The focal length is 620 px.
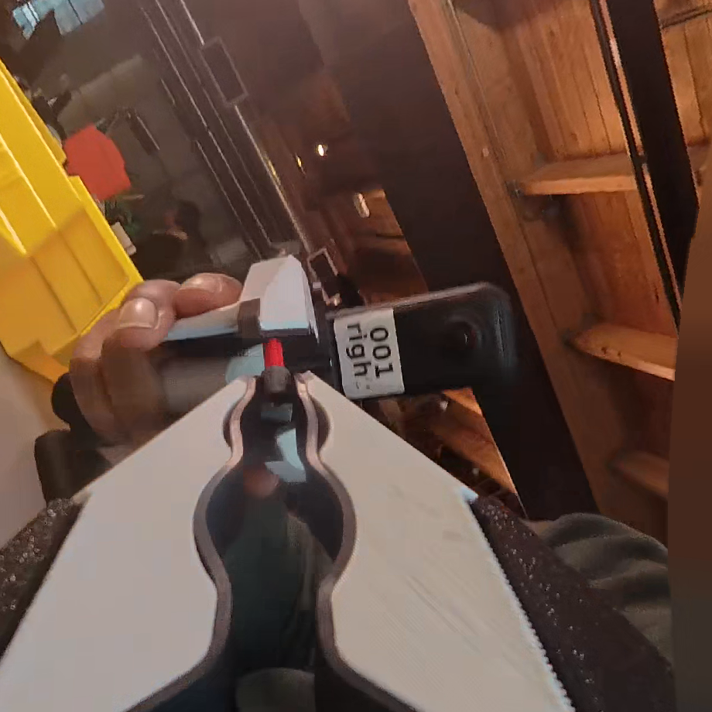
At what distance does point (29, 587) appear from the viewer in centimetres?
7.3

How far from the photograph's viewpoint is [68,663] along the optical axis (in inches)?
2.48

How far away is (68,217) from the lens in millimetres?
425

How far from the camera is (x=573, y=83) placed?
13.138 feet

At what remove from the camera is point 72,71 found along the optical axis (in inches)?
190.33

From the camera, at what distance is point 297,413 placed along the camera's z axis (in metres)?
0.134
